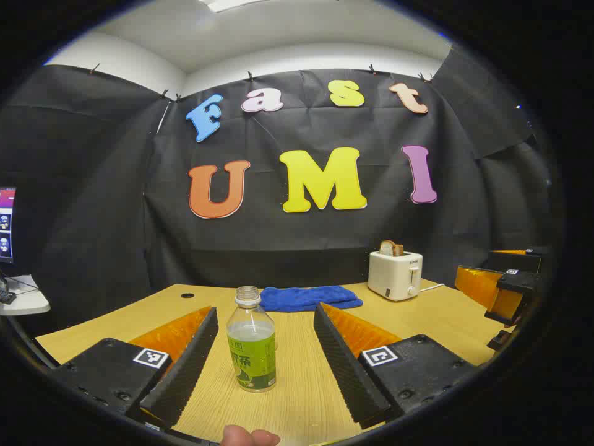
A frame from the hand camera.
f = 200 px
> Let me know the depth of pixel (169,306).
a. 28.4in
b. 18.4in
b
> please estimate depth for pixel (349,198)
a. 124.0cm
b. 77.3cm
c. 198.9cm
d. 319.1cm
b
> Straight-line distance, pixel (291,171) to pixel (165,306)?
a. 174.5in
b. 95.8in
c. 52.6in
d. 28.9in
d
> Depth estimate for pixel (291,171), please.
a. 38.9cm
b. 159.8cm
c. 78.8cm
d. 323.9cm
c
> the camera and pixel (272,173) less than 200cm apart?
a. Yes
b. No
a
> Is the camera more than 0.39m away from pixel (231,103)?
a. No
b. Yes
b
